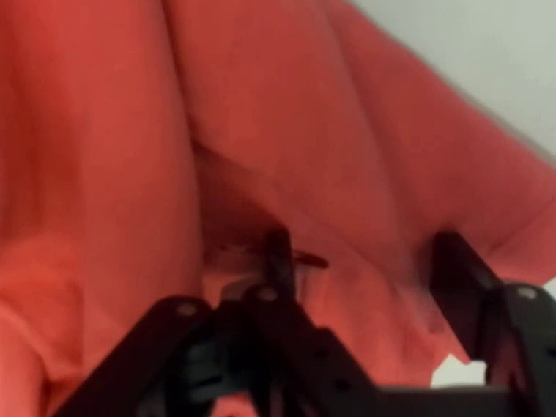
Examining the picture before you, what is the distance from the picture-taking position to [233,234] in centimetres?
15.9

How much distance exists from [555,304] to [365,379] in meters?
0.059

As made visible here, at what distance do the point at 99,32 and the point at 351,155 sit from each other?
0.238 feet

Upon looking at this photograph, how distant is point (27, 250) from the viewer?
15.1 cm

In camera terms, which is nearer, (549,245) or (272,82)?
(272,82)

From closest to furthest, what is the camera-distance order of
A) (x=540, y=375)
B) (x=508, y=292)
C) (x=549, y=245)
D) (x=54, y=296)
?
(x=540, y=375), (x=508, y=292), (x=54, y=296), (x=549, y=245)

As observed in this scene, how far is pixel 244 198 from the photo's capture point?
154 millimetres

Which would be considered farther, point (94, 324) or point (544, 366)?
point (94, 324)

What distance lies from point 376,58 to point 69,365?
0.413 feet

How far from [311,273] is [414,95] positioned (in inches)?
2.35

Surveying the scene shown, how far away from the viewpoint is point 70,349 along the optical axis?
15.7 centimetres

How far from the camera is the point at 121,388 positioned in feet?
0.308

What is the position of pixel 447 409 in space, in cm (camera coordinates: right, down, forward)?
(2.9, 3.4, 9.3)

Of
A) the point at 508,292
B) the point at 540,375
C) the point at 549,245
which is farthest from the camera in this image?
the point at 549,245

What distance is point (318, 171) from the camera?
150 mm

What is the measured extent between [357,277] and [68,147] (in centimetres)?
9.1

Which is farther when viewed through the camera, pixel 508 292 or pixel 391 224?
pixel 391 224

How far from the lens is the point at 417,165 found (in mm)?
160

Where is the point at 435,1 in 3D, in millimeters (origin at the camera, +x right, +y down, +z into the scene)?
(44, -58, 152)

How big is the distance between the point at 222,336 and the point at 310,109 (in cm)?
6.5

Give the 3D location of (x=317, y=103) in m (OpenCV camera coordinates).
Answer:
(0.011, -0.028, 0.144)

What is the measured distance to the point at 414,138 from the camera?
0.157 m

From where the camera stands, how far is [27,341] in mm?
156
